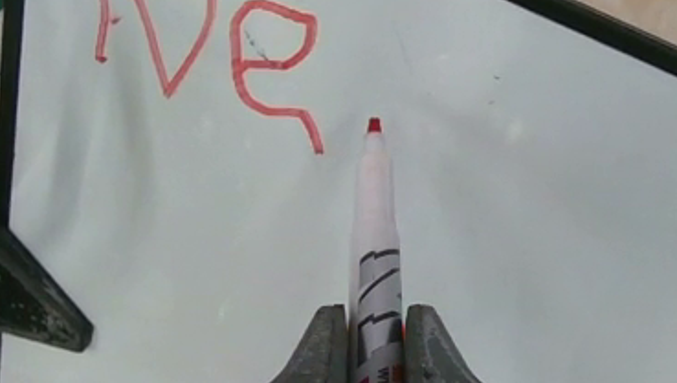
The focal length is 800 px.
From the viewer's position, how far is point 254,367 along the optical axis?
0.865ft

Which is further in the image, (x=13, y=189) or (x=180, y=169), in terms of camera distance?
(x=13, y=189)

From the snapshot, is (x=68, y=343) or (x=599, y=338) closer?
(x=599, y=338)

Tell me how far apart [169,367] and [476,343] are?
0.111 meters

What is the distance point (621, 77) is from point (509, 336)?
8.3 cm

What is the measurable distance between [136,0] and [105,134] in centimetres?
4.4

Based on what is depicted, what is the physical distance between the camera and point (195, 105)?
216 mm

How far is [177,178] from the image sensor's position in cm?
23.1

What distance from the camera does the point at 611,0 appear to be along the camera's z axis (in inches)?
16.55

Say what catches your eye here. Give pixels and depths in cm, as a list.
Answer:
- whiteboard (655, 317): 20.1 cm
- red marker (375, 226): 15.1 cm

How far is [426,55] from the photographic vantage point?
0.188 m

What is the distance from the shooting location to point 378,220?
0.499ft

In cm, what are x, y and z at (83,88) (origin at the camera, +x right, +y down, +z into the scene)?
(-7.0, -2.8, 22.7)

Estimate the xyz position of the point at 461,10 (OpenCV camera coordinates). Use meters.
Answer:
(0.028, -0.041, 0.180)

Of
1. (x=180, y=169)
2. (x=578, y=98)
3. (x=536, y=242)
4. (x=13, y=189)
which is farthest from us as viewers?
(x=13, y=189)

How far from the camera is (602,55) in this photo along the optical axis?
174mm

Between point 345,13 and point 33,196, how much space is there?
124 mm

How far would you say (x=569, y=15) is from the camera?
0.173 meters
